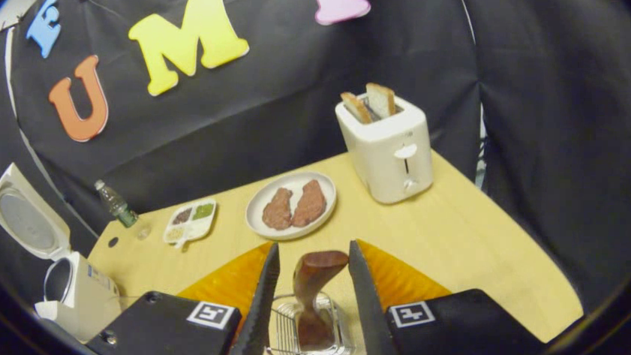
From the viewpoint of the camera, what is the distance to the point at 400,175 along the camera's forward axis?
15.16 inches

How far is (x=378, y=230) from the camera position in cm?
39.5

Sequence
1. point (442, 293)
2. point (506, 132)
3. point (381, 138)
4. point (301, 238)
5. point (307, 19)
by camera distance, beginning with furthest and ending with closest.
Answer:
point (506, 132) → point (307, 19) → point (301, 238) → point (381, 138) → point (442, 293)

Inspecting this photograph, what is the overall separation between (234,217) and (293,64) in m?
0.498

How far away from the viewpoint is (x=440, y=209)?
1.242 ft

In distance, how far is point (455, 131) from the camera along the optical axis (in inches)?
31.04

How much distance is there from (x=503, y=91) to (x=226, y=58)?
2.985 ft

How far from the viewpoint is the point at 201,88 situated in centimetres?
62.0

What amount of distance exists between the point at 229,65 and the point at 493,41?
0.855 metres

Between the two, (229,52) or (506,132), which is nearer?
(229,52)

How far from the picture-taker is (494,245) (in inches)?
10.75

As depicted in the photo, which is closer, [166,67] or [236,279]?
[236,279]

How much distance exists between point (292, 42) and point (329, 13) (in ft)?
0.496

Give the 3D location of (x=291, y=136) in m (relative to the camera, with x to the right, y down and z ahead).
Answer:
(-0.074, -0.143, 0.730)

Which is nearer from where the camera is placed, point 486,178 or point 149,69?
point 149,69

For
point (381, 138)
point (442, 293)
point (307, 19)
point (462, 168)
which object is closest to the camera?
point (442, 293)

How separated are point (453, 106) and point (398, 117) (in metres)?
0.541

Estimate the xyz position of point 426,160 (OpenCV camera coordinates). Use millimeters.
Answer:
(188, -28, 379)

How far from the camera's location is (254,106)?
667 millimetres

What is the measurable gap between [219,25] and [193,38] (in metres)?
0.094

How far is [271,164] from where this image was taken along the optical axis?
0.770 meters

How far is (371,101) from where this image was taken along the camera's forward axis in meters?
0.469

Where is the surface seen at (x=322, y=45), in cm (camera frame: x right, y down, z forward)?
(2.1, -42.3, 59.1)
